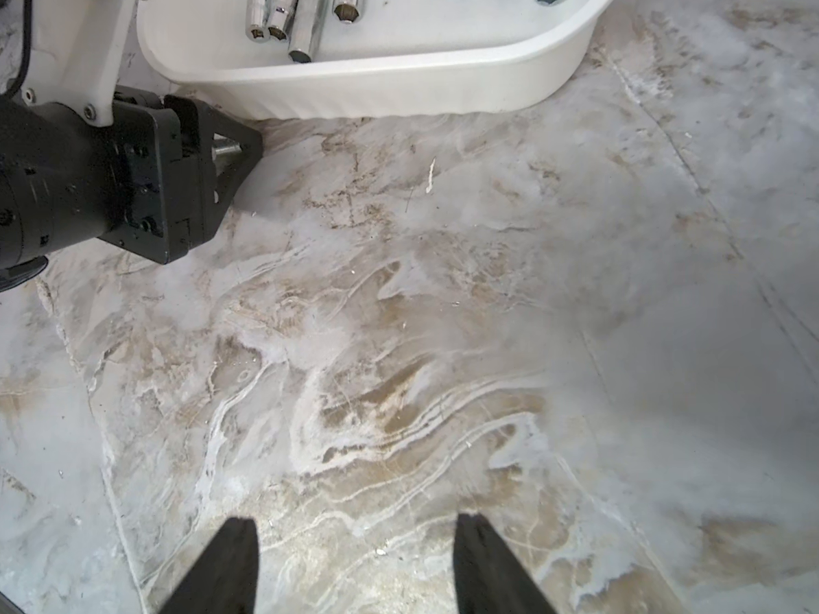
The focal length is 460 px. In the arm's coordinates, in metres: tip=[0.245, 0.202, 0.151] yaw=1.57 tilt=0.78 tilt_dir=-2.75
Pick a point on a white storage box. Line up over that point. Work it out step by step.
White storage box: at (424, 66)
Going straight down, the gripper lands at: (463, 461)
Offset right in the picture ≈ 0.002 m
Offset up in the picture ≈ 0.153 m
Picture right, in the arm's axes = (cos(yaw), sin(yaw)) = (cos(1.57), sin(1.57)) = (0.001, 1.000)
Picture up, in the arm's axes = (-sin(yaw), cos(yaw)) = (-1.000, 0.001)
Move = offset right × picture right + offset up × picture up = 0.002 × (0.001, 1.000) + 0.153 × (-1.000, 0.001) = (-0.153, 0.002) m
Goal = tip + move = (0.245, 0.202) + (-0.153, 0.002) = (0.092, 0.204) m
Length of the move = √((-0.153)² + 0.002²) = 0.153 m
Lined up already (within 0.02 m)? 0.153 ≥ 0.02, so no
